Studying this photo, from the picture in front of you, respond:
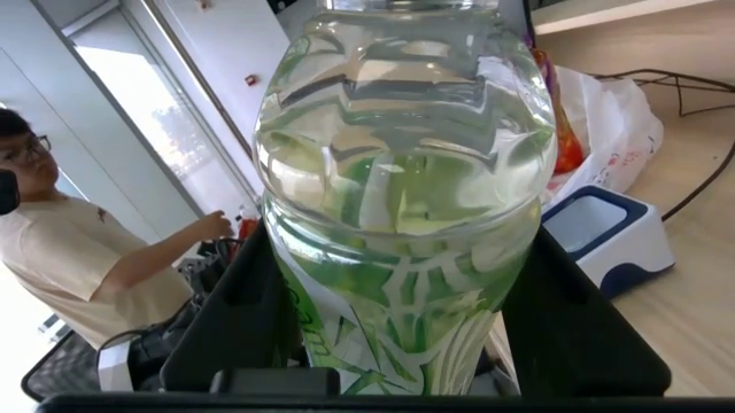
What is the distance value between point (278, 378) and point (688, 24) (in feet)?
2.696

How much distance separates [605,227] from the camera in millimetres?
354

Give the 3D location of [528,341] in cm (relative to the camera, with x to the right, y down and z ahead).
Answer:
(3.7, 3.1, 8.4)

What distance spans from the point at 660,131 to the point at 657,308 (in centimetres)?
29.3

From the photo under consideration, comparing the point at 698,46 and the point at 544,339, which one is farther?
the point at 698,46

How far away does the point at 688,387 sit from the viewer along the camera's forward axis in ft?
0.891

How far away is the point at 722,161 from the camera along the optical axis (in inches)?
17.31

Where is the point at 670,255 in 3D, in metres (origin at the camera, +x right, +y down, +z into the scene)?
(0.290, 0.050, 0.354)

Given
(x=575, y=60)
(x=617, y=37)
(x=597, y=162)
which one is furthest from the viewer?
(x=575, y=60)

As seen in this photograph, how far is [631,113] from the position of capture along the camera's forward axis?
1.613ft

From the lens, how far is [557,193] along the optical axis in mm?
515

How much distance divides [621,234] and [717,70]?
47.5 centimetres

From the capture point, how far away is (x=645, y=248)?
1.138ft

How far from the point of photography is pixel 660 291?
0.345 meters

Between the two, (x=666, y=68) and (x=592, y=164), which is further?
(x=666, y=68)

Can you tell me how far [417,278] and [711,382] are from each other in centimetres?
32.6

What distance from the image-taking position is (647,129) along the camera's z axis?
49.6 centimetres

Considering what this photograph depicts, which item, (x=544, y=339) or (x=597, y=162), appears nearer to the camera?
(x=544, y=339)

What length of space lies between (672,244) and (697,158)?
0.539ft

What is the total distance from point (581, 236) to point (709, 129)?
0.317 metres

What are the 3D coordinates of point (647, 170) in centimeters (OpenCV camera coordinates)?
(37.7, -4.4, 49.9)

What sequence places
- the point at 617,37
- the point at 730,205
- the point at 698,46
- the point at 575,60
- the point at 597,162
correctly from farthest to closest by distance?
1. the point at 575,60
2. the point at 617,37
3. the point at 698,46
4. the point at 597,162
5. the point at 730,205

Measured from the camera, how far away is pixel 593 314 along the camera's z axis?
7.6cm
